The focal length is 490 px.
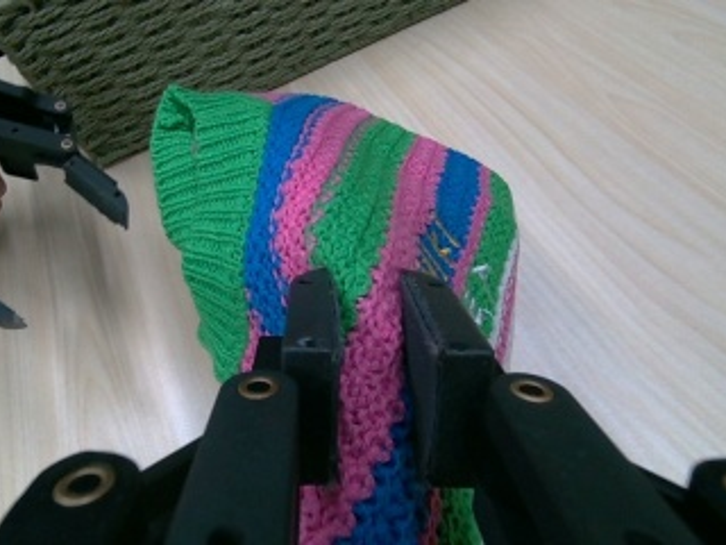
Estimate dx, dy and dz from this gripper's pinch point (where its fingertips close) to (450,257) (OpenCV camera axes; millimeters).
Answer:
(24, -10, 15)

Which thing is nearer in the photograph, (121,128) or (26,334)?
(26,334)

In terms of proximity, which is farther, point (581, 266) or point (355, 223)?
point (581, 266)

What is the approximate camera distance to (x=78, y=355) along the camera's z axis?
27.0 cm

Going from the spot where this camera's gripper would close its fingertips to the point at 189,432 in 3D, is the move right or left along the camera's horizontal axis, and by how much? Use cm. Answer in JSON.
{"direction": "left", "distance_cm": 8.4}

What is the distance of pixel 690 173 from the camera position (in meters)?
0.28

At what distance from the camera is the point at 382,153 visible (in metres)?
0.15

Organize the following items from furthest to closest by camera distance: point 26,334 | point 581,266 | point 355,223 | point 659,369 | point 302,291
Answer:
point 26,334, point 581,266, point 659,369, point 355,223, point 302,291

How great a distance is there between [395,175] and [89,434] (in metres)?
0.21

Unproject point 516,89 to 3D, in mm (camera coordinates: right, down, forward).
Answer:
(99, -120, 333)

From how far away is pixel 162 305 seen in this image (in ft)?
0.92

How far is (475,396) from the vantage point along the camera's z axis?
0.244 ft

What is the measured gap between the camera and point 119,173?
0.35 metres

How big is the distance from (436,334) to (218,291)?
0.259 ft

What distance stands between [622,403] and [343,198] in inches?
6.69

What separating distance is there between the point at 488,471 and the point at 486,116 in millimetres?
291

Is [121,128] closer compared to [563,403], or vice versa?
[563,403]

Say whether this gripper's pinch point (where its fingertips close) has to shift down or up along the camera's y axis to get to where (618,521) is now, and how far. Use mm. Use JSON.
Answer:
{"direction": "down", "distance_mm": 17}

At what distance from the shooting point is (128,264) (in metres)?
0.30

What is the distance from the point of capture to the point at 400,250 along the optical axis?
0.12 metres

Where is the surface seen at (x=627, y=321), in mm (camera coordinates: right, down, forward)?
(122, 23, 241)

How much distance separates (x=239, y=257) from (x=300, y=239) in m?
0.02

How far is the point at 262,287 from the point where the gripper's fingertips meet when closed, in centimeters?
2.4

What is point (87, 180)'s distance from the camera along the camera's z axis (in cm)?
23.3

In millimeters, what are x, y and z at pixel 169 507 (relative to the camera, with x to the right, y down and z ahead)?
(-25, 30, 60)

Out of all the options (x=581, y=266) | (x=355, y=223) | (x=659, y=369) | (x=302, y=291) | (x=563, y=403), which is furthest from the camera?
(x=581, y=266)

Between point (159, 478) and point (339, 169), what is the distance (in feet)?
0.30
